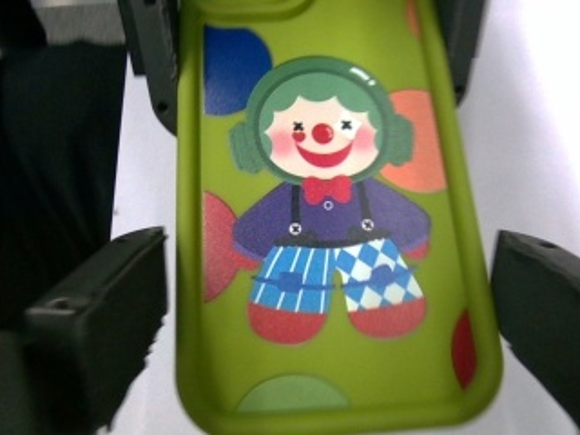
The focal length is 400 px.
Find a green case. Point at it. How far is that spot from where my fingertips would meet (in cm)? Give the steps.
Where the fingertips would meet: at (319, 240), depth: about 11.2 cm
Green case: at (338, 339), depth: about 8.0 cm
Ahead = object depth - fingertip depth = 8.0 - 11.2 = -3.2 cm
Right of the fingertips: about 0.1 cm
Down from the fingertips: about 1.8 cm
Straight-line distance = sqrt(ahead^2 + right^2 + down^2) = sqrt((-3.2)^2 + 0.1^2 + 1.8^2) = 3.7 cm
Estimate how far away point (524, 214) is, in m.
0.17
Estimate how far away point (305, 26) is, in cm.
10.0
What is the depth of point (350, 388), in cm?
7.8
